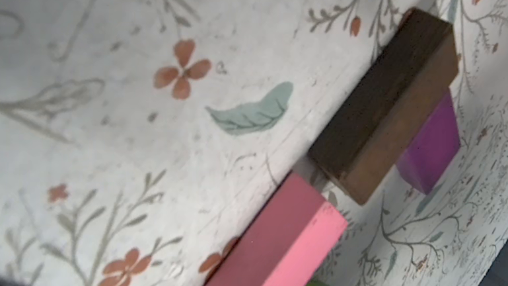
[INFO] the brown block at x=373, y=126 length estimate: 6 centimeters
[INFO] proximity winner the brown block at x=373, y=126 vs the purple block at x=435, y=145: The brown block
